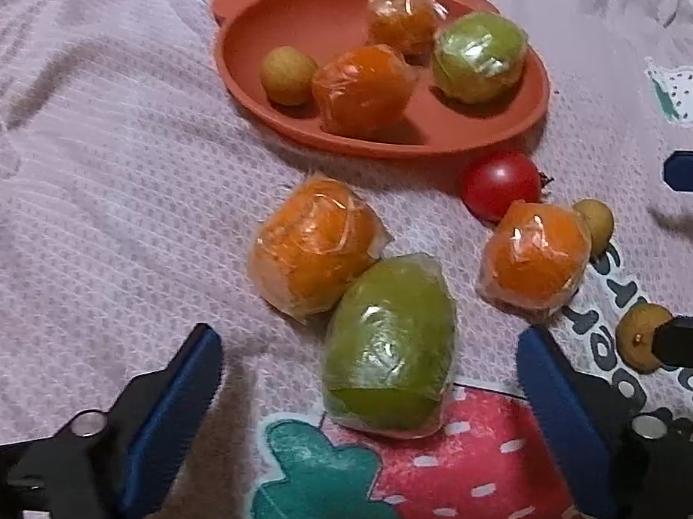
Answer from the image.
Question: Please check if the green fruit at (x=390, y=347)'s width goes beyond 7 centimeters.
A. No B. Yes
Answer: A. No

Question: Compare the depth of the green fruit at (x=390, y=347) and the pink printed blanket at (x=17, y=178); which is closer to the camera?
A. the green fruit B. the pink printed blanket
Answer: A. the green fruit

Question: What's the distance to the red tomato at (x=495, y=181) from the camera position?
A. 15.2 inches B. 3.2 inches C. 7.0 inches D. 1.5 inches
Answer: C. 7.0 inches

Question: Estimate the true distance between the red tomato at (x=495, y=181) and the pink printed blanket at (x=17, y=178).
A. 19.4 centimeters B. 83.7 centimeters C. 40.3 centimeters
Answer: A. 19.4 centimeters

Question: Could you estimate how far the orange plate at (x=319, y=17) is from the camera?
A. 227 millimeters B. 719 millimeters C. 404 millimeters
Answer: A. 227 millimeters

